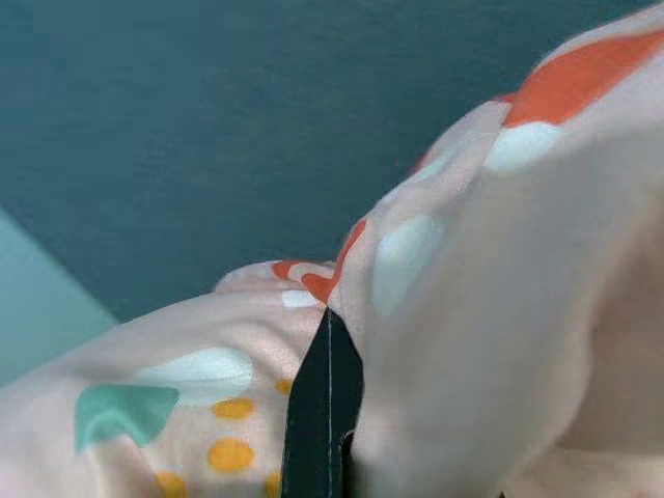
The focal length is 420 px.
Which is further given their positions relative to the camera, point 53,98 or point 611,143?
point 53,98

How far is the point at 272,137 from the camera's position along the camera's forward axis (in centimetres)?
22.7

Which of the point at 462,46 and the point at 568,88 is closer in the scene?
the point at 568,88

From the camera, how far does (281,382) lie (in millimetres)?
103

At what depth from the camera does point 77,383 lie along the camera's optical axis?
0.324ft

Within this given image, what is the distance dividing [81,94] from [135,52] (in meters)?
0.035

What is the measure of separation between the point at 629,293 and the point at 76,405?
0.107m

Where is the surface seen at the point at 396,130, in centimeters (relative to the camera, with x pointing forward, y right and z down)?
(23.3, 3.6, -6.3)

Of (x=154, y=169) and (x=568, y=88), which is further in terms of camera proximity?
(x=154, y=169)

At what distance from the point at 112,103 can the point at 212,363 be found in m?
0.159

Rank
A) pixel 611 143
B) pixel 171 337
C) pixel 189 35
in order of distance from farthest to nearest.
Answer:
pixel 189 35
pixel 171 337
pixel 611 143

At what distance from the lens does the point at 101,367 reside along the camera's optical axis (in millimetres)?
107

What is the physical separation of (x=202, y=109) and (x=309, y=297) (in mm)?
131

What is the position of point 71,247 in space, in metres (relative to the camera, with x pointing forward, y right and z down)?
(0.255, -0.158, 0.002)

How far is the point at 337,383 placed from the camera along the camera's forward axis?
7.6cm

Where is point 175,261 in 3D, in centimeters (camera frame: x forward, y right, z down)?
(26.9, -9.9, 1.2)

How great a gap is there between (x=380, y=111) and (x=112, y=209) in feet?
0.526

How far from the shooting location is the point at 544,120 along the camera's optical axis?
0.230 feet

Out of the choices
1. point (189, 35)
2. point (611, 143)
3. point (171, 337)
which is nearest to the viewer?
point (611, 143)

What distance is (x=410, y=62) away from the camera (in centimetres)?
21.2

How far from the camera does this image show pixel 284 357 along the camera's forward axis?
109mm

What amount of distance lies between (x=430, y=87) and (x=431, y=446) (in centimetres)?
19.8

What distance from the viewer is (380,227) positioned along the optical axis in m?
0.088
